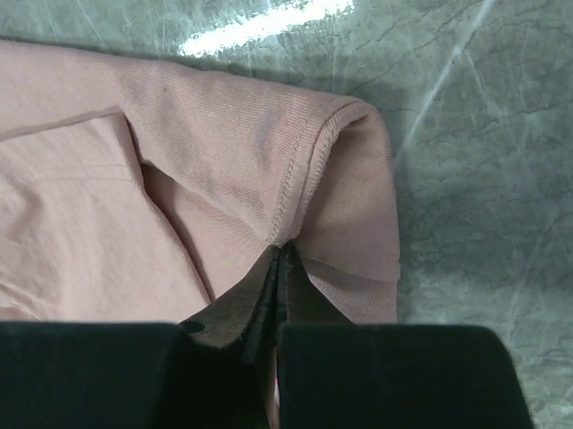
how far away is the cloth at x=216, y=138 from the camera in this shot
Answer in metres. Reply in plain English.
In this image, the depth of the cloth at x=216, y=138 is roughly 0.141 m.
Of point x=122, y=37 and point x=134, y=283, is the latter farther from the camera?
yes
What's the camera depth reading for point x=119, y=69? Answer in metres. Reply in plain English.
In this image, the depth of point x=119, y=69 is roughly 0.151 m.
how far the cloth at x=216, y=138 from point x=478, y=244
Answer in metres. Reply in plain English.
Straight-line distance, the cloth at x=216, y=138 to point x=478, y=244: 0.095 m.
please estimate depth for point x=162, y=128
Answer in metres. Reply in plain English.
The estimated depth of point x=162, y=128 from the camera is 0.151 m.
Note to self: check how much farther point x=82, y=278 is from the camera than point x=478, y=244. Answer in metres. Reply in plain English.
Along the optical axis, point x=82, y=278 is offset behind point x=478, y=244 by 0.125 m.
How far back from the lens is point x=272, y=213? Answer in metres. Reply in plain English.
Looking through the camera, point x=272, y=213 is about 0.140 m away.
What's the length of the vector from point x=134, y=283 to point x=122, y=37? Answer in metres. Reply in plain English.
From point x=134, y=283 to point x=122, y=37 it is 0.133 m.
